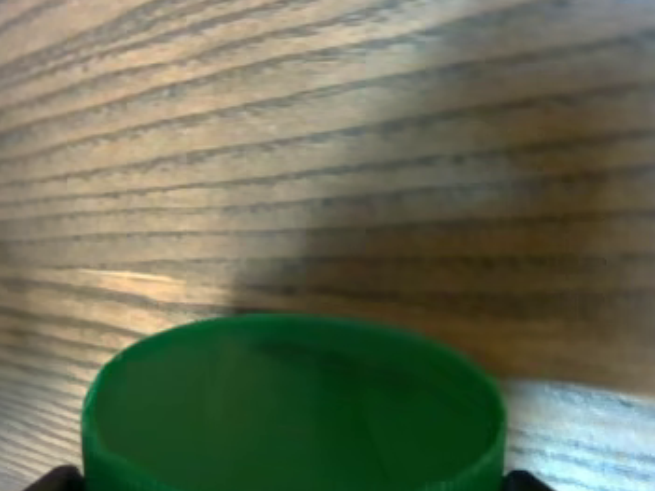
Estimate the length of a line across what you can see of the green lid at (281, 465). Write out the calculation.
Physical size ~ 5.6 cm
Edges: (84, 465), (502, 465)
Size in the image = 502 - 84 = 418 px
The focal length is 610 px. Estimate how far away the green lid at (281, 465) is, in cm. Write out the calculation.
Depth = focal length * physical size / size in the image = 610 * 5.6 / 418 = 8.2 cm
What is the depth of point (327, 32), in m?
0.116
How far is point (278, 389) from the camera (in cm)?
9.5
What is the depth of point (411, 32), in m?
0.110
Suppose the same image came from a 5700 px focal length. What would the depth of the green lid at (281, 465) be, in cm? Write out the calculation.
Depth = focal length * physical size / size in the image = 5700 * 5.6 / 418 = 76.4 cm
